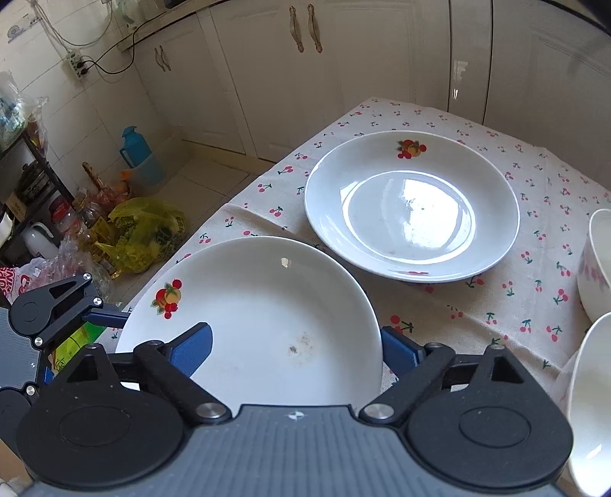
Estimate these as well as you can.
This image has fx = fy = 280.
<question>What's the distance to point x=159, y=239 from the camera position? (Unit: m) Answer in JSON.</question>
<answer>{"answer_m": 0.996}</answer>
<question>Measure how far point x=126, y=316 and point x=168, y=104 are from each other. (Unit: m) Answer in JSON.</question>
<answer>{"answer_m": 1.485}</answer>
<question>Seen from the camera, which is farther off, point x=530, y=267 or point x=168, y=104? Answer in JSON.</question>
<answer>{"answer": "point x=168, y=104"}</answer>
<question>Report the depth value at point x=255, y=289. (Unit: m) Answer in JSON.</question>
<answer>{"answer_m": 0.184}</answer>
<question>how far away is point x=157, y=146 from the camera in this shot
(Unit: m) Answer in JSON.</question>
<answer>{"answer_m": 1.343}</answer>
